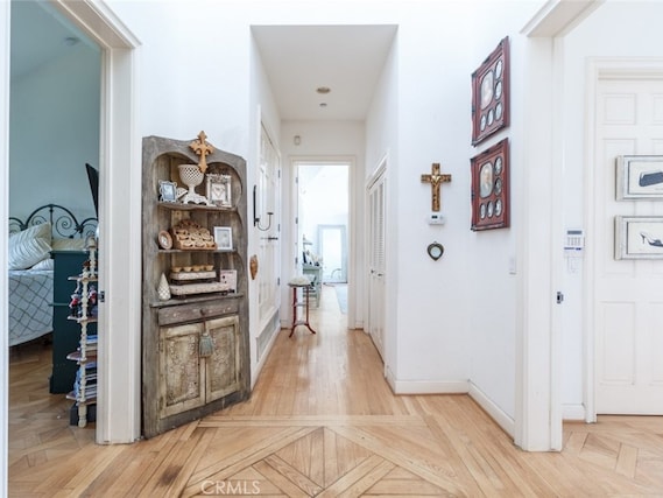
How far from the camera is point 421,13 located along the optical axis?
9.60 feet

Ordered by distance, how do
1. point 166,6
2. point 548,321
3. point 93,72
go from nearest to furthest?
point 548,321 → point 166,6 → point 93,72

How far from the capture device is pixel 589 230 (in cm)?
245

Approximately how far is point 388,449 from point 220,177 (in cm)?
212

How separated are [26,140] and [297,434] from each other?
4.97m

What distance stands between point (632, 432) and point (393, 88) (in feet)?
9.87

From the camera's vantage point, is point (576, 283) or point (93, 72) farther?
point (93, 72)

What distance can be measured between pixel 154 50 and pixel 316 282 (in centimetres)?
550

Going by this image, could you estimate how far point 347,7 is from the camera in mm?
2964

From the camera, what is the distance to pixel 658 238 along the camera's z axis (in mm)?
2530

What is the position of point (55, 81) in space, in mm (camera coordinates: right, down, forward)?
(-3502, -2124, 4373)

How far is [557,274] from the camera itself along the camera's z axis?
210 cm

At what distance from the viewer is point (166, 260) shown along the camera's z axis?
2.45 m

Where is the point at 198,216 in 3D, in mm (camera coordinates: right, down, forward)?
(-1007, -246, 2650)

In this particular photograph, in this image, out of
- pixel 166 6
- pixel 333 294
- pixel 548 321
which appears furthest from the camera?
pixel 333 294

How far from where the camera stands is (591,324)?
245cm

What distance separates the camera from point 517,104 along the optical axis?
2250 millimetres

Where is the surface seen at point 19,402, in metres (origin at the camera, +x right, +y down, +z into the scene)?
(-2.34, 1.15, 2.58)

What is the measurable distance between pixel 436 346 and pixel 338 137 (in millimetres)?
3399

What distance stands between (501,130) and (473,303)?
1.29m

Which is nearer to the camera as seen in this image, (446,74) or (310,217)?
(446,74)

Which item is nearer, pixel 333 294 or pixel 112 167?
pixel 112 167

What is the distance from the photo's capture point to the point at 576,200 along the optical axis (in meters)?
2.46
